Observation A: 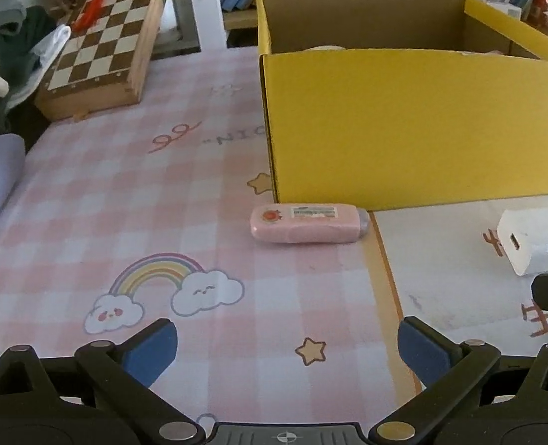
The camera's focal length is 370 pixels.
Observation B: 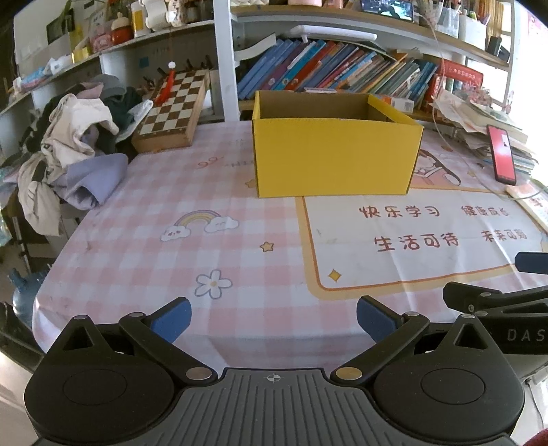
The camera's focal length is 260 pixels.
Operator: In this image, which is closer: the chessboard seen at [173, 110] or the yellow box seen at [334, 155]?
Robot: yellow box
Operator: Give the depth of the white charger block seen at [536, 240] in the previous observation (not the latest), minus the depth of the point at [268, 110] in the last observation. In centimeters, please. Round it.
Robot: -27
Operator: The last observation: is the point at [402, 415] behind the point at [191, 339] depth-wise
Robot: No.
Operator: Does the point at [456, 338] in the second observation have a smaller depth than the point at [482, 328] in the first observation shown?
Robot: Yes.
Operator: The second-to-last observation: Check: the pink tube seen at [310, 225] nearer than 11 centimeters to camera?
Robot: No.
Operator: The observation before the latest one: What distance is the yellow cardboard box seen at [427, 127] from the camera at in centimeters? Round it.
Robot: 20
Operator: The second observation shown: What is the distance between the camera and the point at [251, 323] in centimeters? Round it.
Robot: 22
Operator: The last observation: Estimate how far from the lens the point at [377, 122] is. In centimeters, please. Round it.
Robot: 28
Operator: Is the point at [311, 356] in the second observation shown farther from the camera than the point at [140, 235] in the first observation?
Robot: No.
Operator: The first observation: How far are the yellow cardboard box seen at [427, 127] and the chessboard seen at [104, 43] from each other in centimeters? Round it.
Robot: 41
